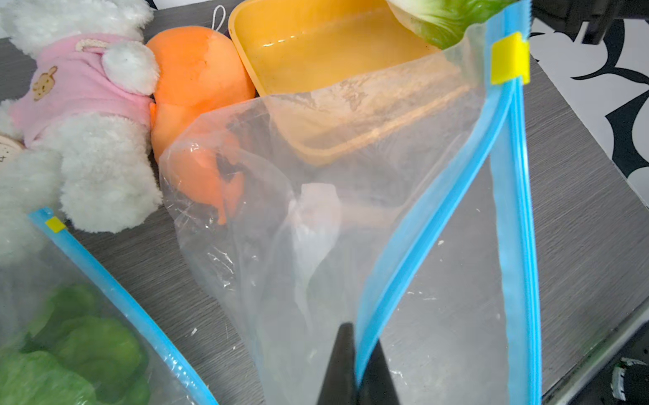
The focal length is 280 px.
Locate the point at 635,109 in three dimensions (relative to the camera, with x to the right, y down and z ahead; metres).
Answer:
(0.561, -0.157, 0.440)

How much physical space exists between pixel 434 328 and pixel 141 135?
0.40 m

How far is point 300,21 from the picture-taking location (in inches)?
17.14

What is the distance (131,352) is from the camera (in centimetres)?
28.5

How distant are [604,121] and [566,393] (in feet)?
1.55

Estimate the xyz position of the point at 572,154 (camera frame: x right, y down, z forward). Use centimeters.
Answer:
(43.9, -7.9, 44.9)

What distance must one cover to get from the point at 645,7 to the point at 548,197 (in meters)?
0.32

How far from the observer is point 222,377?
0.33 m

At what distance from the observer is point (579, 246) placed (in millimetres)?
402

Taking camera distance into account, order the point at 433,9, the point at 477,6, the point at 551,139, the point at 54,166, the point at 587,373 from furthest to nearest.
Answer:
the point at 551,139 > the point at 587,373 > the point at 54,166 > the point at 433,9 > the point at 477,6

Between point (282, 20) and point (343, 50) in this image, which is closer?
point (282, 20)

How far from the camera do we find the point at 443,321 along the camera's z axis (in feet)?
1.18

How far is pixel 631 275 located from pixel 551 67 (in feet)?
1.32

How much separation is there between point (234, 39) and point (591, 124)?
0.68 metres

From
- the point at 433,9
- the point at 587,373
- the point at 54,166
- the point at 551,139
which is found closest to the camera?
the point at 433,9

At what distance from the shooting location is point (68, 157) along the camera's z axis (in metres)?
0.27

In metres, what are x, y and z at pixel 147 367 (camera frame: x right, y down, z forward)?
(-0.165, 0.144, 0.294)

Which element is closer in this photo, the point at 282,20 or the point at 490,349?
the point at 490,349

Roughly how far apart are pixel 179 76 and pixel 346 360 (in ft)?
1.09

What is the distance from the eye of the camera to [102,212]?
25.1 cm

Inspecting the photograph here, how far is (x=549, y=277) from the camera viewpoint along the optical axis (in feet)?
1.26

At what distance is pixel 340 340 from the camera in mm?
86

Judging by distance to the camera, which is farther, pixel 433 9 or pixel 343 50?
pixel 343 50
